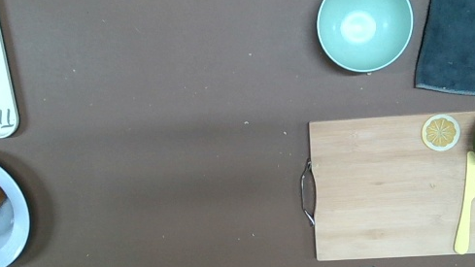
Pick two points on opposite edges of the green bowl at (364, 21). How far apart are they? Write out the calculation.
Physical size ≈ 13.5 cm
Edge pixels: (317, 23), (412, 23)
Size in pixels = 412 − 317 = 95 px
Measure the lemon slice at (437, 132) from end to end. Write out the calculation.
Physical size ≈ 5.9 cm
Edge pixels: (422, 132), (459, 132)
Size in pixels = 459 − 422 = 37 px
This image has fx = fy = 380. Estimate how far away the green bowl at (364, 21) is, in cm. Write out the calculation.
Depth = focal length × physical size ÷ size in pixels = 380 × 13.5 ÷ 95 = 54.0 cm
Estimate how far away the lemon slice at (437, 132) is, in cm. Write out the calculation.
Depth = focal length × physical size ÷ size in pixels = 380 × 5.9 ÷ 37 = 60.6 cm
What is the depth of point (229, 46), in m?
0.590
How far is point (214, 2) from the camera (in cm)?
57.9
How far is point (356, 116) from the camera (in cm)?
60.0
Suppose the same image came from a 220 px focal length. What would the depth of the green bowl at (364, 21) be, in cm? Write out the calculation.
Depth = focal length × physical size ÷ size in pixels = 220 × 13.5 ÷ 95 = 31.3 cm
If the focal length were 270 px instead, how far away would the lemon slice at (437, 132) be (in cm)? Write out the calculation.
Depth = focal length × physical size ÷ size in pixels = 270 × 5.9 ÷ 37 = 43.1 cm
